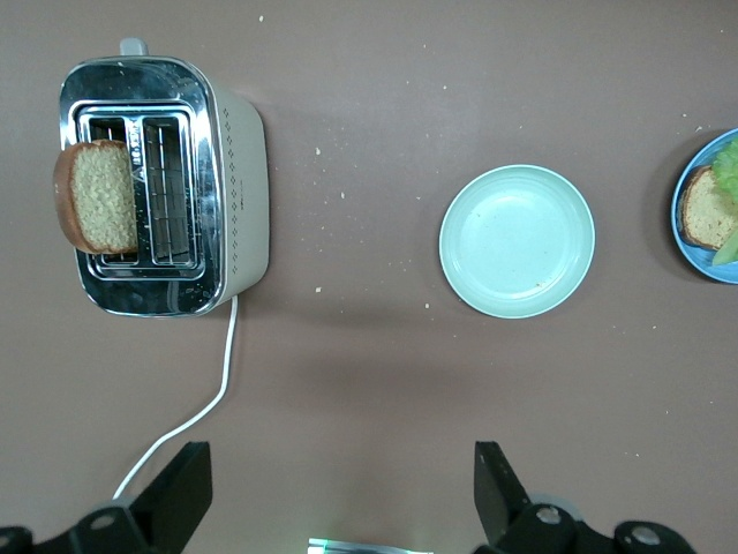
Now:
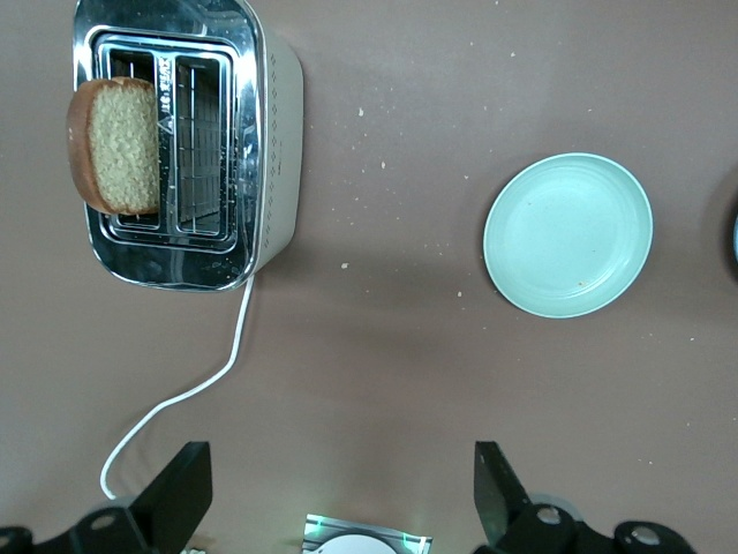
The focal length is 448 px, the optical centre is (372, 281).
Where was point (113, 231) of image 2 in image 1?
[99, 270]
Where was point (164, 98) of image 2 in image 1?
[135, 153]
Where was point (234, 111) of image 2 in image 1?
[194, 157]
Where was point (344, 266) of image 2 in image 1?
[318, 290]
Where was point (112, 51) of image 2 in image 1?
[91, 120]
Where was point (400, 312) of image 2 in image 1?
[374, 328]
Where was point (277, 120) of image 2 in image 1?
[235, 162]
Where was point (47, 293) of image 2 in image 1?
[54, 341]
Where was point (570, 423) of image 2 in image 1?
[551, 421]
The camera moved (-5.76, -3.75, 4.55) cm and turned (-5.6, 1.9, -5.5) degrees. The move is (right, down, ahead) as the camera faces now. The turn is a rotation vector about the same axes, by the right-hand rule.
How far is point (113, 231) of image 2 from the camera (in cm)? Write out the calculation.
Match in image 1: (99, 270)
Lens distortion: small
With the camera's turn undone = (99, 270) rotated by (5.6, -1.9, 5.5) degrees = (80, 198)
Shift in x = 80 − 113 = -33 px
Pixels from centre = 80 − 372 = -292 px
Depth = (focal length × move right − pixels from centre × move ahead) ÷ shift = (448 × (-5.76) − (-292) × 4.55) ÷ (-33) = (-2580.48 − (-1328.6)) ÷ (-33) = -1251.88 ÷ (-33) = 37.9 cm
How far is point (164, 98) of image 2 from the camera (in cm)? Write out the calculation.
Match in image 1: (135, 153)
Lens distortion: small
With the camera's turn undone = (135, 153) rotated by (5.6, -1.9, 5.5) degrees = (123, 77)
Shift in x = 123 − 164 = -41 px
Pixels from centre = 123 − 372 = -249 px
Depth = (focal length × move right − pixels from centre × move ahead) ÷ shift = (448 × (-5.76) − (-249) × 4.55) ÷ (-41) = (-2580.48 − (-1132.95)) ÷ (-41) = -1447.53 ÷ (-41) = 35.3 cm
